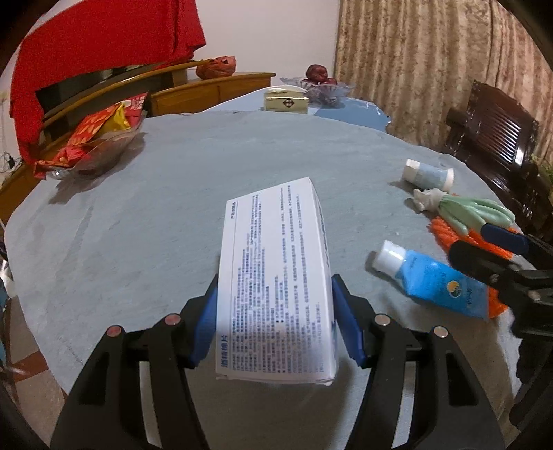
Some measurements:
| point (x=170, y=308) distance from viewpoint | 146 millimetres |
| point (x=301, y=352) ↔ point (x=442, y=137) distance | 2300 millimetres |
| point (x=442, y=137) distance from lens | 1465 millimetres |
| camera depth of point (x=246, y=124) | 444 millimetres |
